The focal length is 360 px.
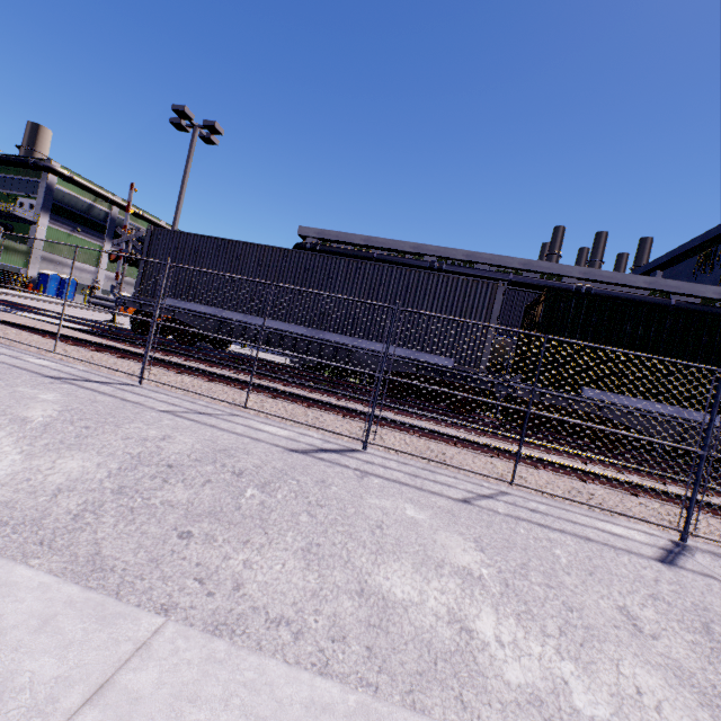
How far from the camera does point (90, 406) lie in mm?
4543

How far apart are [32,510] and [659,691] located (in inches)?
174

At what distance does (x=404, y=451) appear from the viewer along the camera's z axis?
17.2ft

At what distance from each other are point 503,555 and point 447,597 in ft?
2.51

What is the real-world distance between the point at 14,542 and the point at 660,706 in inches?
162

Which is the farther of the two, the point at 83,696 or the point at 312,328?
the point at 312,328

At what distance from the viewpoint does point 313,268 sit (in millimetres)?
11484

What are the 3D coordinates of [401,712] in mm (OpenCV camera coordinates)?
(148, 1264, 1294)

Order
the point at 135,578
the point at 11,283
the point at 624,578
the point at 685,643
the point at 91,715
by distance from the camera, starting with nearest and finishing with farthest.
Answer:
the point at 91,715 < the point at 135,578 < the point at 685,643 < the point at 624,578 < the point at 11,283

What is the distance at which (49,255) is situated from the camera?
42.2m

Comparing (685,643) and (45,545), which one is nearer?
(45,545)

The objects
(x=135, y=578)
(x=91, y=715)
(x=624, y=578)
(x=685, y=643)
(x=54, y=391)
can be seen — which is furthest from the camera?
(x=54, y=391)

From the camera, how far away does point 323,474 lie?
397 centimetres

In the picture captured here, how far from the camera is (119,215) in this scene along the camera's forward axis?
49.4m

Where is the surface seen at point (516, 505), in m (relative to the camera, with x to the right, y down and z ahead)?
(1.92, 1.78, 4.43)

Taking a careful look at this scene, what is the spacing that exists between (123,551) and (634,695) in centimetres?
337

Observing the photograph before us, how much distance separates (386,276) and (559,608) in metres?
9.41

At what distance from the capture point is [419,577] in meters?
2.70

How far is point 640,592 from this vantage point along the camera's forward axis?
325 centimetres

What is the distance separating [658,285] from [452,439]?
26194mm

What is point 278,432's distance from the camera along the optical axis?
5344 millimetres

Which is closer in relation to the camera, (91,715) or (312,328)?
(91,715)

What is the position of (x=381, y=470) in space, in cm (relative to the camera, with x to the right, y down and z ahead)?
(27, 140, 461)
